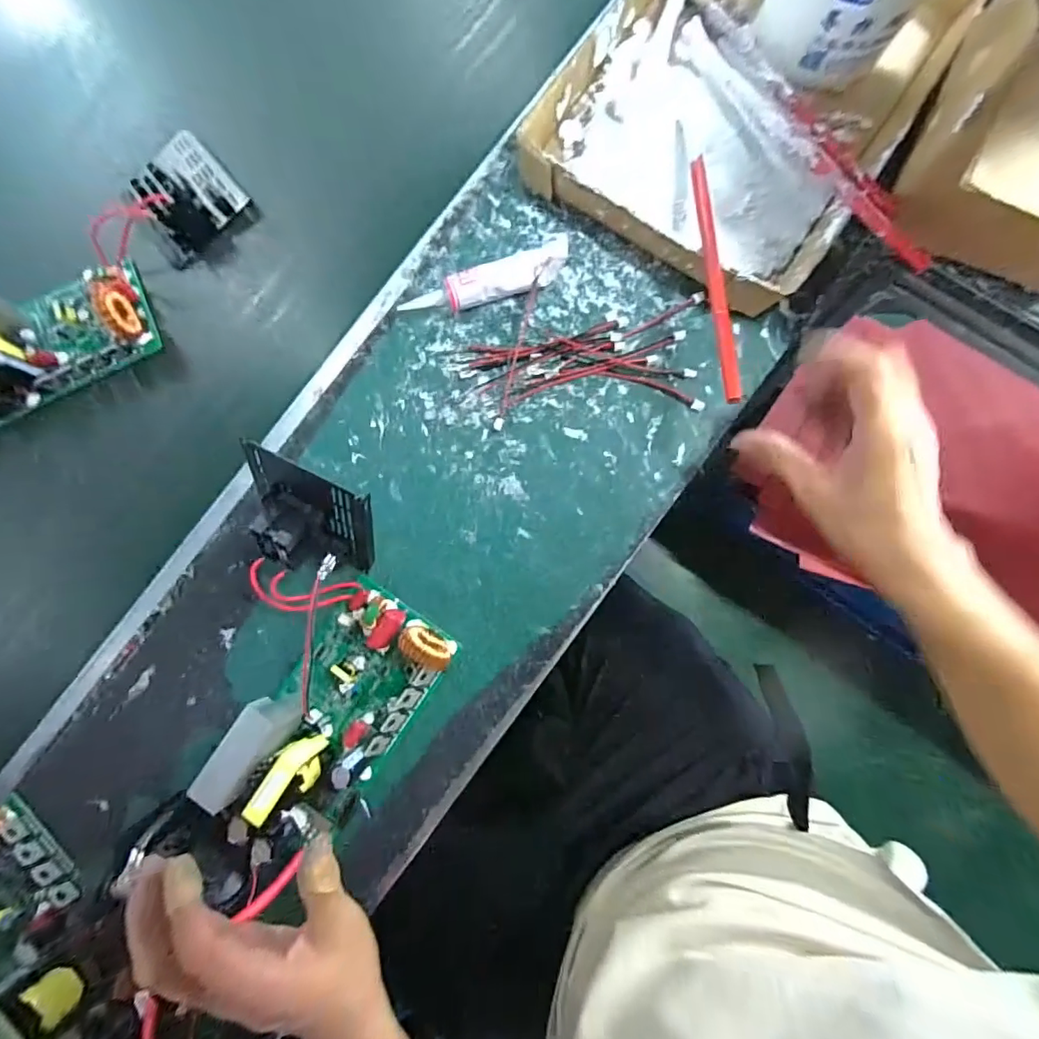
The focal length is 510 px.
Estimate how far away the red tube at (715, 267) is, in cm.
35.1
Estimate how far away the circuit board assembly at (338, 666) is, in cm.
35.5
